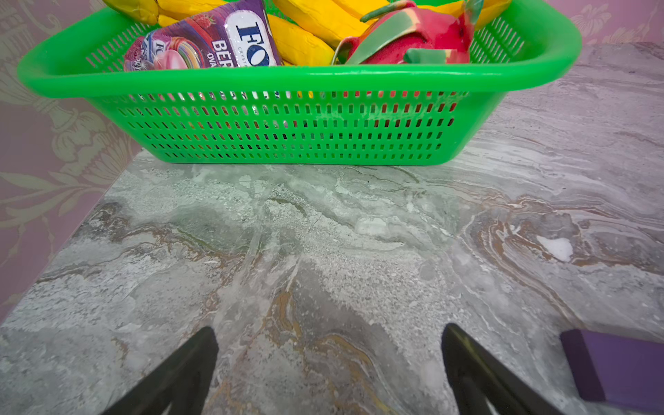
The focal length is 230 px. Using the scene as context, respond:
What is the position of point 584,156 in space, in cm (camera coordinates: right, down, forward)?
(23.1, -4.0, 21.0)

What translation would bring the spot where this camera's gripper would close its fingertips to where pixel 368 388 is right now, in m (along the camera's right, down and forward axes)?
(0.021, 0.042, 0.029)

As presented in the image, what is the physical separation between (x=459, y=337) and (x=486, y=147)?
0.655 feet

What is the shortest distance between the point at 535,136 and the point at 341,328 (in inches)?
9.92

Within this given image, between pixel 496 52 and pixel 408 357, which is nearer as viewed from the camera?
pixel 408 357

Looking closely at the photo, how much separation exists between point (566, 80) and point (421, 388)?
0.372 m

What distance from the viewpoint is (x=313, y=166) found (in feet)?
0.733

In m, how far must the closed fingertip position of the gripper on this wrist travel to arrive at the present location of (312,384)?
0.053

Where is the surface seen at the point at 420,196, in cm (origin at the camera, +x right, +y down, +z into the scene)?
(7.7, -0.6, 19.6)

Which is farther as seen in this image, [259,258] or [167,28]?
[167,28]

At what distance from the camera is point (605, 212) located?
177 mm

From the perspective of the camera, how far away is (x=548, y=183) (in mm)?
195

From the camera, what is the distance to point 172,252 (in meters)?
0.178

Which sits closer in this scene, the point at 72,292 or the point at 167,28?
the point at 72,292

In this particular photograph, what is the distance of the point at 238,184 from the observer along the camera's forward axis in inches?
8.48

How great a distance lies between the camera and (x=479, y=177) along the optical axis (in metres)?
0.204

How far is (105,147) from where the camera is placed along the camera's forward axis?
0.280 metres

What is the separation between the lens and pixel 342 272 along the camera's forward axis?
16.1 cm

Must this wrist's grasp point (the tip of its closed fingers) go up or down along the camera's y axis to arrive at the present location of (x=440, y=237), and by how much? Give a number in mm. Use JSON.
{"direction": "up", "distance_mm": 28}

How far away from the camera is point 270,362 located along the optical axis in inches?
5.24

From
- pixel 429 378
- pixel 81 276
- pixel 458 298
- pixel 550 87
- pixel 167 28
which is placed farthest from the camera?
pixel 550 87

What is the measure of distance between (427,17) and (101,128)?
1.168 feet

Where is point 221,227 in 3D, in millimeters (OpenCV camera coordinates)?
(-88, 17, 189)

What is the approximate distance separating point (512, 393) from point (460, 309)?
90mm

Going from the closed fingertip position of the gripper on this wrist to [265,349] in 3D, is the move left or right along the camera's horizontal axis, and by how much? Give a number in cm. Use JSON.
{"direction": "left", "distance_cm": 3.8}

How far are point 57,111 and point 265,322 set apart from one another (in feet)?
0.973

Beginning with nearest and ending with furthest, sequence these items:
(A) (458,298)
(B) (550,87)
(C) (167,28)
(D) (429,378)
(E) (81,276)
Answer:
(D) (429,378) < (A) (458,298) < (E) (81,276) < (C) (167,28) < (B) (550,87)
